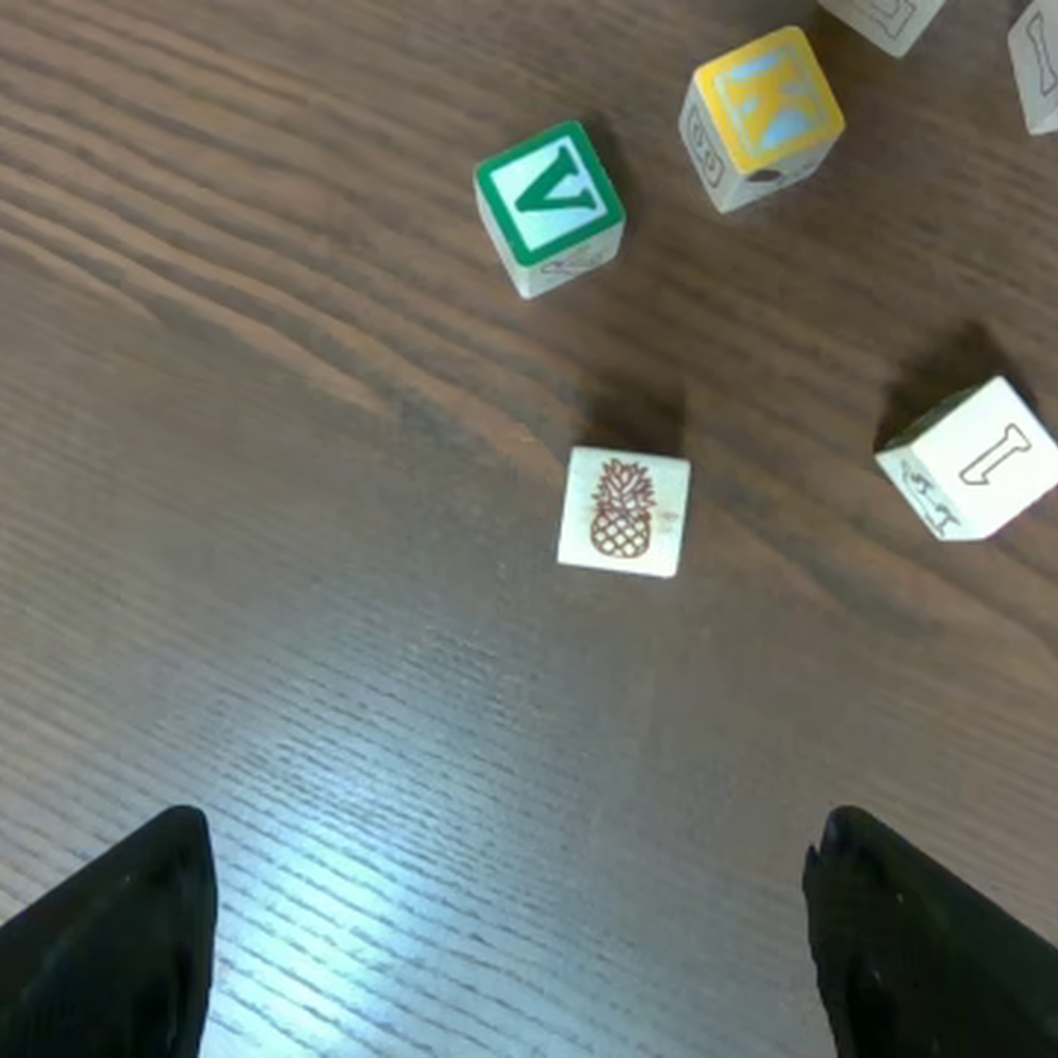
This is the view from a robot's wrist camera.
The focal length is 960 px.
**Question:** Counting items across the picture from one side, which side, left or right, should you count from for the yellow block at (x=762, y=83) to be counted after the plain wooden cube at (x=977, y=459)?
**Answer:** Right

**Question:** If a visual-servo error is the plain wooden cube at (x=977, y=459)'s pixel position minus the yellow block at (x=762, y=83)'s, does the x part of that error point right or left?
**Answer:** Right

**Question:** If you crop this photo a little at a time from the bottom edge, which of the plain wooden cube at (x=977, y=459) or the yellow block at (x=762, y=83) gets cut off first?
**Answer:** The plain wooden cube

